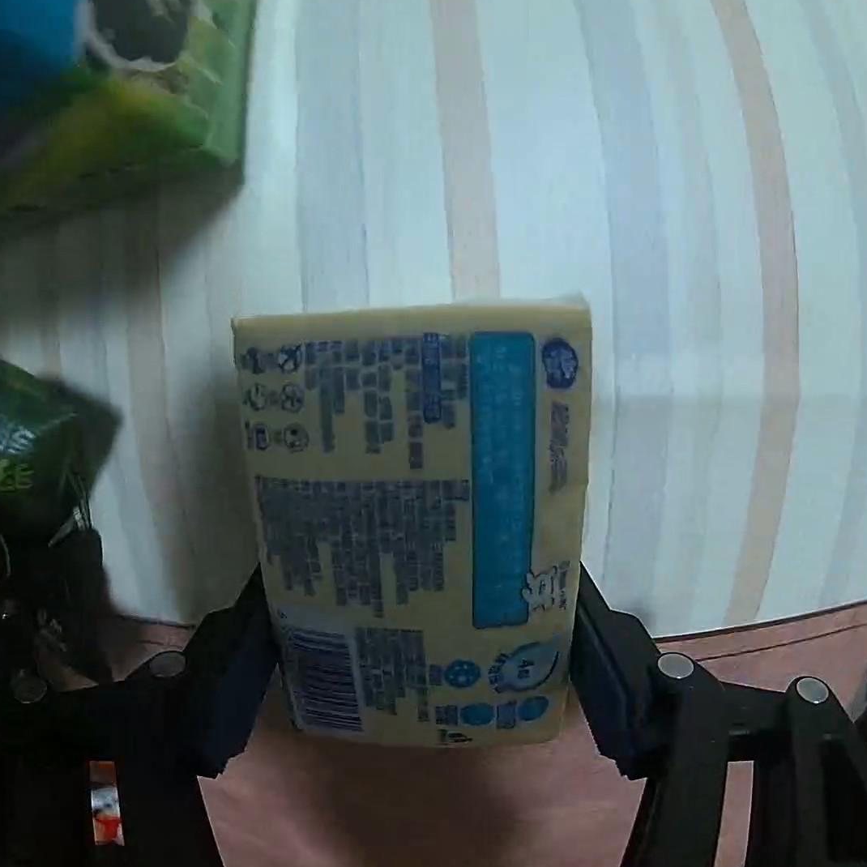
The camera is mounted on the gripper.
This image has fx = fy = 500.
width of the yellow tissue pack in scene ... 55 mm
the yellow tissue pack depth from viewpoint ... 79 mm
